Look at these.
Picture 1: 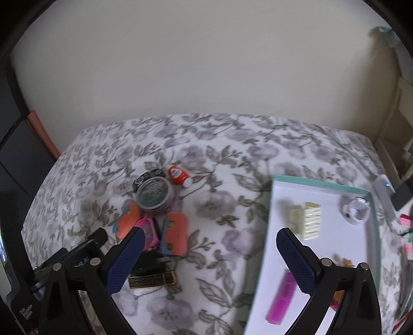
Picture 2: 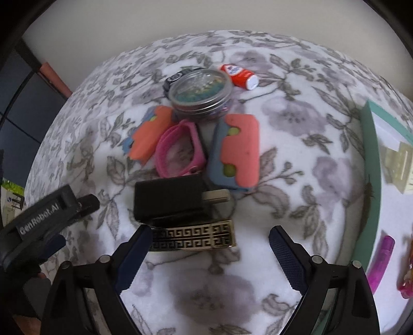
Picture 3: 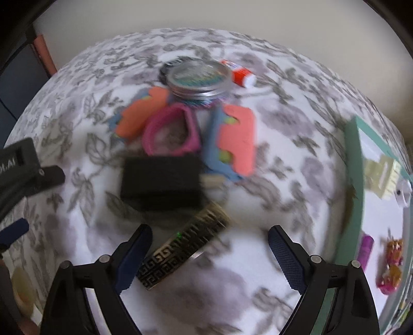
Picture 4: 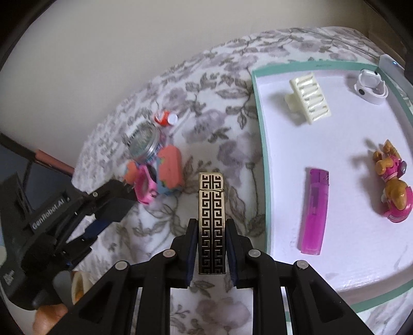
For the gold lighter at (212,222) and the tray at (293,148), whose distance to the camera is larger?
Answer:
the tray
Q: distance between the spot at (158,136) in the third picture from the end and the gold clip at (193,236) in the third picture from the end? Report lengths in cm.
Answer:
approximately 10.4 cm
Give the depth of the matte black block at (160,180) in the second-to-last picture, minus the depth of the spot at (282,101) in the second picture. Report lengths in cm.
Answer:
-6.7 cm
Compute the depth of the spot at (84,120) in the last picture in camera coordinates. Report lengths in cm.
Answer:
approximately 59.4 cm
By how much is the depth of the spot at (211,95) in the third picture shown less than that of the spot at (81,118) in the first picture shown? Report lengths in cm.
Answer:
45.6 cm
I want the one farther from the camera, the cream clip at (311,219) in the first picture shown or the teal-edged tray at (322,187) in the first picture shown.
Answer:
the teal-edged tray
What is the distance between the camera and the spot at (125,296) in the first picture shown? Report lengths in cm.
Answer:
approximately 18.4 cm
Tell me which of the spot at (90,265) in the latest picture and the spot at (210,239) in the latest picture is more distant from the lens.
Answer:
the spot at (90,265) in the latest picture
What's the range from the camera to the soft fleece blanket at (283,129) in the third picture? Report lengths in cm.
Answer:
approximately 15.1 cm
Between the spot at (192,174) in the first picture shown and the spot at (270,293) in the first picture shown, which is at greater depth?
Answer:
the spot at (192,174) in the first picture shown
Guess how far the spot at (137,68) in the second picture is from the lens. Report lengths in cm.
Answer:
approximately 27.1 cm
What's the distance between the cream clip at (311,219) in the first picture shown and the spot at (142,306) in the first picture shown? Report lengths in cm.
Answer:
approximately 28.1 cm
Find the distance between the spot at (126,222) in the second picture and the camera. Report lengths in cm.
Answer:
approximately 14.5 cm
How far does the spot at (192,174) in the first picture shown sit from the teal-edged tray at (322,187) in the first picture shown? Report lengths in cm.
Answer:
approximately 25.5 cm
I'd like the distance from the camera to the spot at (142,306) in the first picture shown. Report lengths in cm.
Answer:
approximately 17.5 cm
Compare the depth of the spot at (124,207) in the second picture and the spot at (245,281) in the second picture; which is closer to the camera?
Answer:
the spot at (245,281) in the second picture
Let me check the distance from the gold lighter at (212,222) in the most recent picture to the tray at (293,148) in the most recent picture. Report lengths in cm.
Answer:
approximately 11.8 cm
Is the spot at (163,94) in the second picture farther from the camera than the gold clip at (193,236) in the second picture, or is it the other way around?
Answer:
the spot at (163,94) in the second picture
